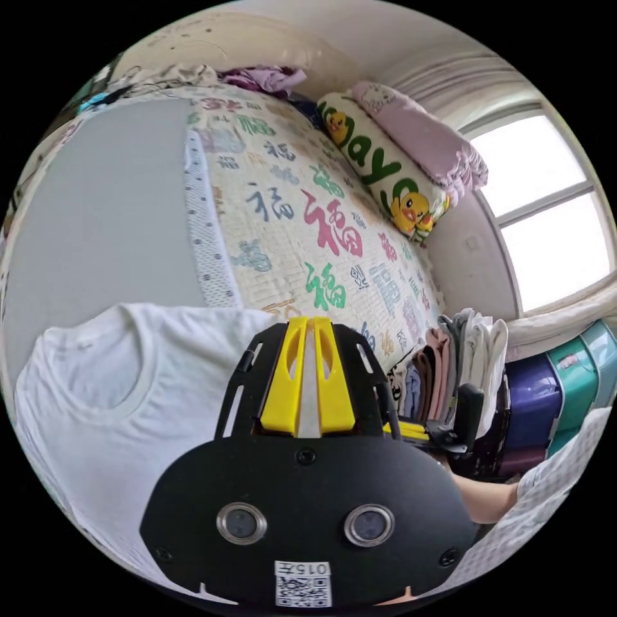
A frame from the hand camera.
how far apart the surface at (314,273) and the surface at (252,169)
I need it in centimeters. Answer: Best guess: 28.8 cm.
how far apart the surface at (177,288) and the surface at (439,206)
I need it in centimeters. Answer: Best guess: 89.8 cm.
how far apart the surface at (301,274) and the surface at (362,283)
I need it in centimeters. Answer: Best guess: 17.9 cm.
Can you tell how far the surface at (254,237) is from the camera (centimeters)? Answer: Depth: 28.2 cm.
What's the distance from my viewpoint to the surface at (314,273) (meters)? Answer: That's 0.339 m.
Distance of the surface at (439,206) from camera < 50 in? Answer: Yes
